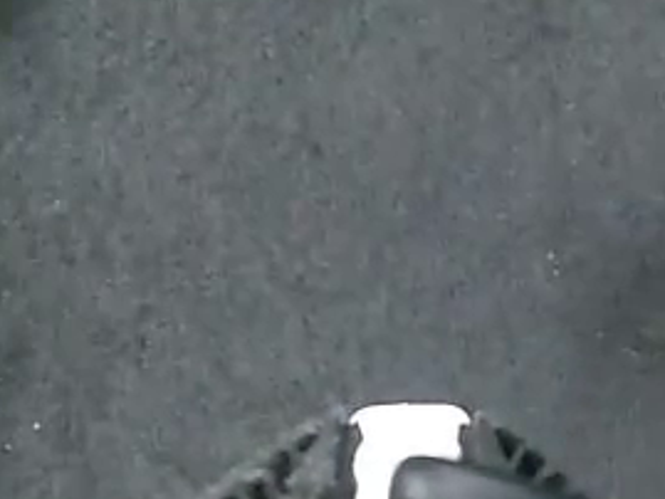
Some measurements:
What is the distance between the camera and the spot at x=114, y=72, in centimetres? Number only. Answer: 21.0
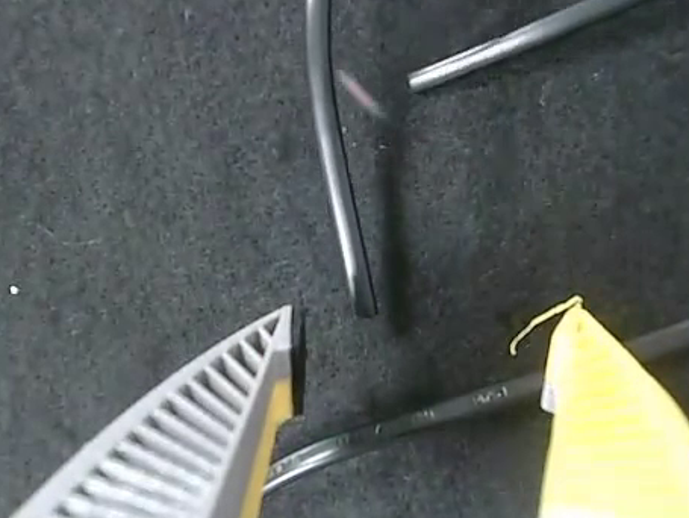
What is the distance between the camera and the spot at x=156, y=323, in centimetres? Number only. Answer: 16.6
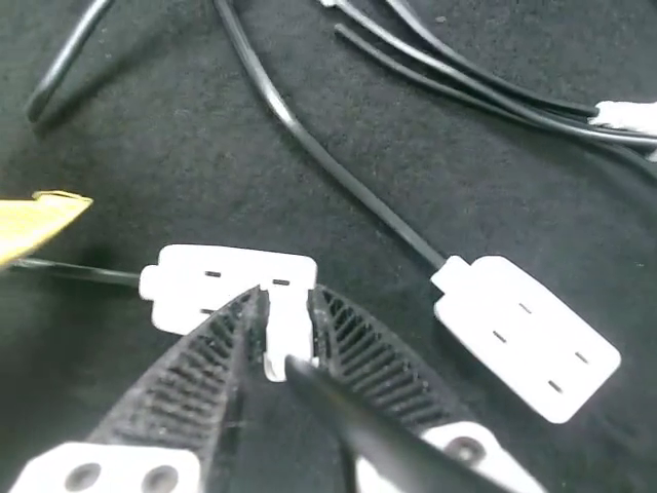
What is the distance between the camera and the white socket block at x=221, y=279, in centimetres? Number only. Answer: 14.5
